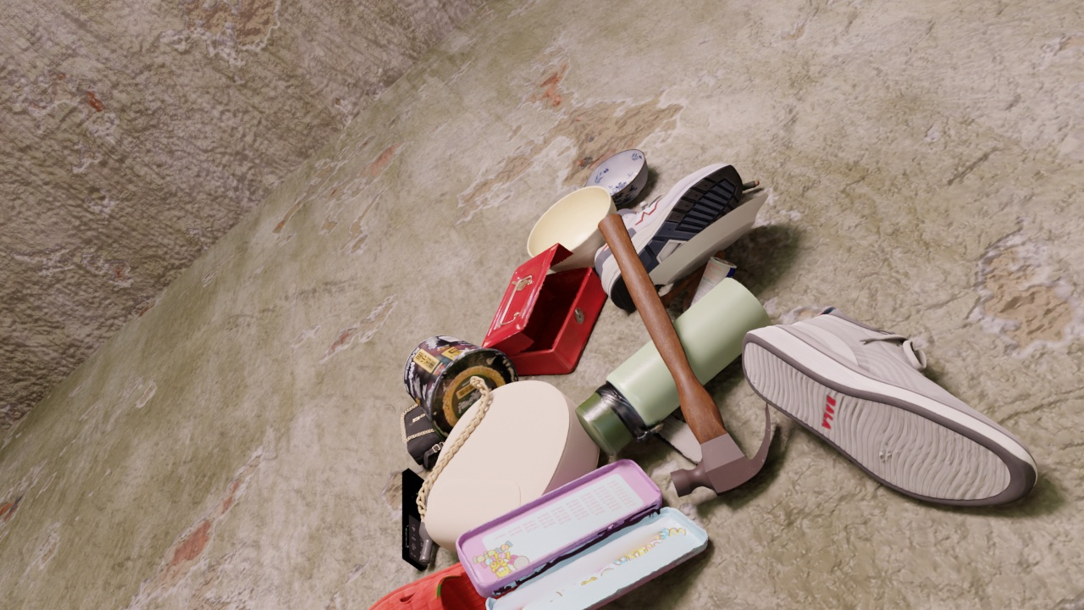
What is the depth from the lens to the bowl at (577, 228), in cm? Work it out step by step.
Edges: (594, 186), (553, 271)
Physical size across the line of sight ≈ 14.4 cm
Size in pixels = √((594 − 553)² + (271 − 186)²) = 94 px
Focal length ≈ 780 px
Depth = focal length × physical size / size in pixels = 780 × 14.4 / 94 = 119.5 cm
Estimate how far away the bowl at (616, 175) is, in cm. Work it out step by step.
Edges: (644, 153), (613, 200)
Physical size across the line of sight ≈ 9.0 cm
Size in pixels = √((644 − 613)² + (200 − 153)²) = 56 px
Depth = focal length × physical size / size in pixels = 780 × 9.0 / 56 = 125.4 cm
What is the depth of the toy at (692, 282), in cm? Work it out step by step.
Edges: (662, 304), (725, 253)
Physical size across the line of sight ≈ 10.0 cm
Size in pixels = √((725 − 662)² + (304 − 253)²) = 81 px
Depth = focal length × physical size / size in pixels = 780 × 10.0 / 81 = 96.3 cm
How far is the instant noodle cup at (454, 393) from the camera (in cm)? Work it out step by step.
Edges: (428, 419), (506, 355)
Physical size across the line of sight ≈ 13.8 cm
Size in pixels = √((506 − 428)² + (419 − 355)²) = 101 px
Depth = focal length × physical size / size in pixels = 780 × 13.8 / 101 = 106.6 cm
